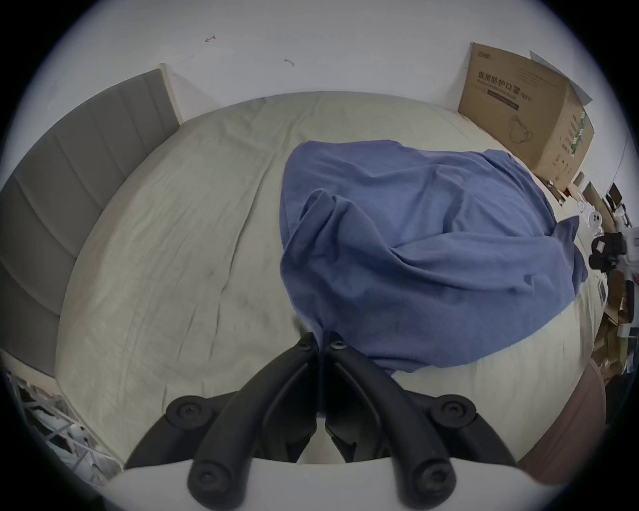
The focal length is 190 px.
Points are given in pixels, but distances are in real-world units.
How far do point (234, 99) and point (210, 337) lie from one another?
1006 mm

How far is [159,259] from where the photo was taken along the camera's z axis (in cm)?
18.3

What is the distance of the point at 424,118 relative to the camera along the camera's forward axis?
0.447 metres

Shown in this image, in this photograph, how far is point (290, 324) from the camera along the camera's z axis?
145 millimetres

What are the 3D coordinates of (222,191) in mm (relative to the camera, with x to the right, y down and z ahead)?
(-140, -93, 239)

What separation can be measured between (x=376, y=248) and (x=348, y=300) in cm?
4.9

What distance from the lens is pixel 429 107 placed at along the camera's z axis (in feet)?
1.881

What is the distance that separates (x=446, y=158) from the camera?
26.8 centimetres

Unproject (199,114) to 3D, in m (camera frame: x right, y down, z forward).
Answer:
(-0.606, -0.712, 0.645)

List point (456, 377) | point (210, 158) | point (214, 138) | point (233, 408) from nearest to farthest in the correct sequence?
point (233, 408) → point (456, 377) → point (210, 158) → point (214, 138)

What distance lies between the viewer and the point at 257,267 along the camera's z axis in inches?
6.82

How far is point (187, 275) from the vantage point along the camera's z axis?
0.171 meters

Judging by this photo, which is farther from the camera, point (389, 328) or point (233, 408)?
point (389, 328)

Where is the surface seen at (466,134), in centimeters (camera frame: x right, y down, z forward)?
(49.0, -40.7, 41.4)

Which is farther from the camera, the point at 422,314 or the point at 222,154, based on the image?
the point at 222,154

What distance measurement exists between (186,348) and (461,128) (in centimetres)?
89.4

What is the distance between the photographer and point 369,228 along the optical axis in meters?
0.161

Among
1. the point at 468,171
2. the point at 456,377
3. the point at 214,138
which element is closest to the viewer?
the point at 456,377

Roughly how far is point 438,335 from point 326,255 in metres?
0.118

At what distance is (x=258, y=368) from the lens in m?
0.127

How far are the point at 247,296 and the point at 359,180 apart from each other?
0.645 feet

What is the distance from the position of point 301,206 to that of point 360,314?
132mm

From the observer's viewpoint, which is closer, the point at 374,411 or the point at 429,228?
the point at 374,411
